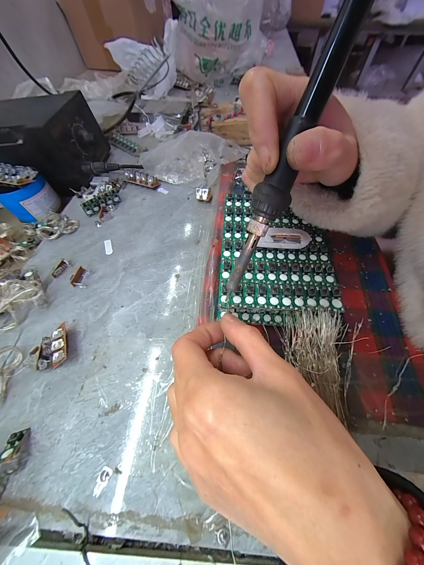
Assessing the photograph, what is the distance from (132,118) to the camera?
40.5 centimetres

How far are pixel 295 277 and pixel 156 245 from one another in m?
0.164

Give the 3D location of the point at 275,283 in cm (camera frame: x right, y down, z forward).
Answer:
(5.2, -0.1, 16.8)

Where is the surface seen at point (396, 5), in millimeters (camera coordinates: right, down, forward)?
(912, -1371, 898)

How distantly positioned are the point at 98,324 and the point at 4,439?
94mm

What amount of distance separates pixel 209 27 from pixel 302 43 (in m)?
1.072

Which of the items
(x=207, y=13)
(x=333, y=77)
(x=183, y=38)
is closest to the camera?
(x=333, y=77)

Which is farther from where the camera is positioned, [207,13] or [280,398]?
[207,13]

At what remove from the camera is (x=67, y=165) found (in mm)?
277

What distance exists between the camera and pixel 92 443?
0.163 m

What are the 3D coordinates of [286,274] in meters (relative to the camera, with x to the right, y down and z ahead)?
(0.063, -0.008, 0.172)

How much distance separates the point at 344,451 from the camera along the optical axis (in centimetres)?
8.0

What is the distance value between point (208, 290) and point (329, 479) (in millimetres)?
157

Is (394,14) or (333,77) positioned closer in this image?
(333,77)

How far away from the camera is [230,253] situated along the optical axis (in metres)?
0.184

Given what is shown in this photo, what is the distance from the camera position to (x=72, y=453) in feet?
0.527

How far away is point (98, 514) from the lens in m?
0.145

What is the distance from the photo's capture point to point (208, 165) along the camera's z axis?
12.83 inches

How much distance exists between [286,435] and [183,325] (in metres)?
0.134

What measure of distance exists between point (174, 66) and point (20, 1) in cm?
32.3

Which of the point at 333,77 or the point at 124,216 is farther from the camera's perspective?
the point at 124,216

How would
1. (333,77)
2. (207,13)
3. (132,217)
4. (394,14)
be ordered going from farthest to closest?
(394,14), (207,13), (132,217), (333,77)

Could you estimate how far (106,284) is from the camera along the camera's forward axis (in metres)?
0.229
